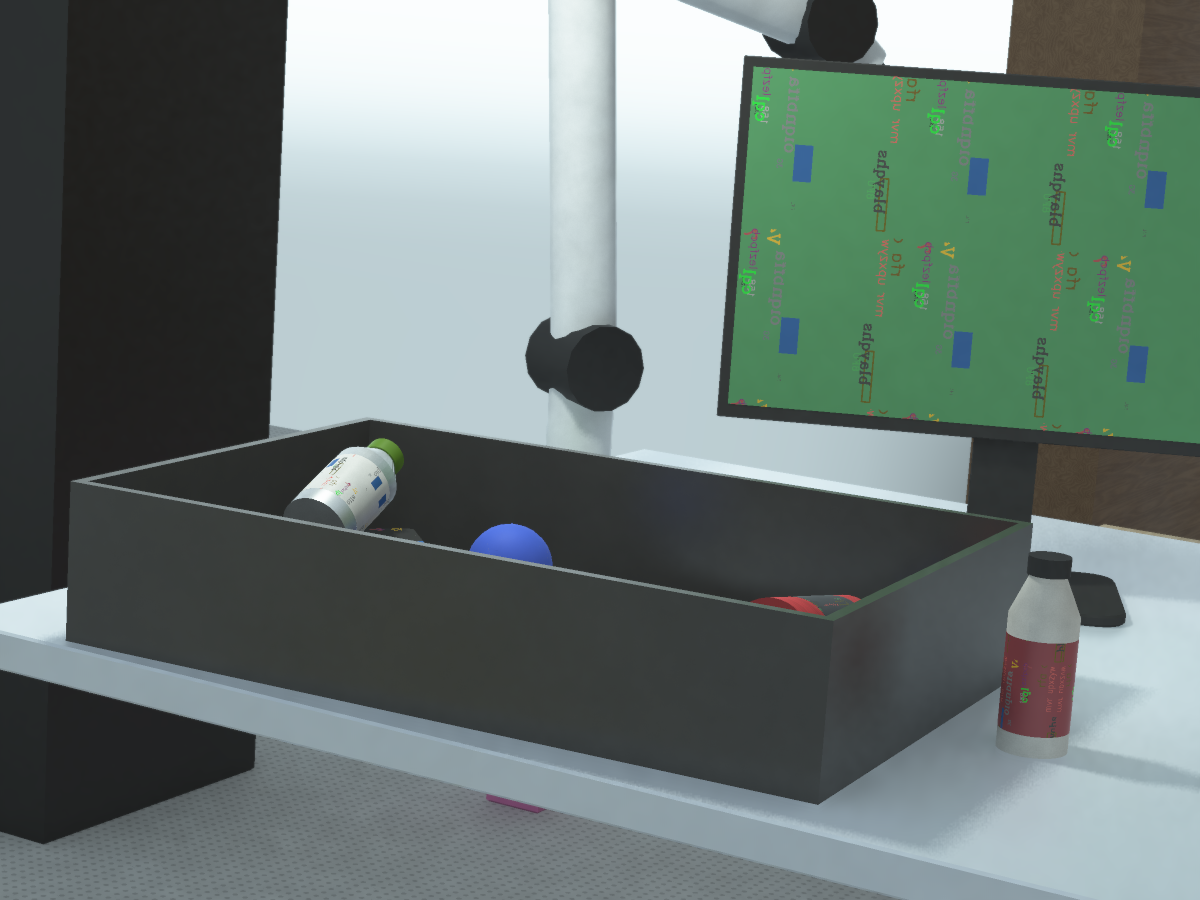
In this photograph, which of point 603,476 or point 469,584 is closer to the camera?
point 469,584

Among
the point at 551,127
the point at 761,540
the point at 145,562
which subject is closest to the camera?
the point at 145,562

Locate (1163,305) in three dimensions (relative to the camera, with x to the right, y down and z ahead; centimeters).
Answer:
(47.8, -12.3, 217.8)

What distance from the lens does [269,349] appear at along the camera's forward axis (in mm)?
4315

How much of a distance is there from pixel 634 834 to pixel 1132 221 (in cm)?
227.3

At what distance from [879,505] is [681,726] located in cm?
40.1

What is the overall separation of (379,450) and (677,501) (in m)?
0.278

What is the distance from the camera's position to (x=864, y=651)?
1.662m

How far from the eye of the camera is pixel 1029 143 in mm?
2168

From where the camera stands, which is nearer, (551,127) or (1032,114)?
(1032,114)

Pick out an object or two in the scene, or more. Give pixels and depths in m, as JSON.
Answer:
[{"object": "bottle", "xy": [351, 487], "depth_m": 1.875}]

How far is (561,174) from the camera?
242.8cm

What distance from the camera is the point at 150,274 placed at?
4.024 metres

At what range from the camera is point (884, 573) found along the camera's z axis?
200.8 cm

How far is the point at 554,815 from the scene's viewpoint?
14.168ft

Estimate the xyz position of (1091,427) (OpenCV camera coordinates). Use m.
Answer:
(0.421, -0.019, 2.202)

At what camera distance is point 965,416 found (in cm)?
221.4

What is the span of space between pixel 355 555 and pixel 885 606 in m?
0.365
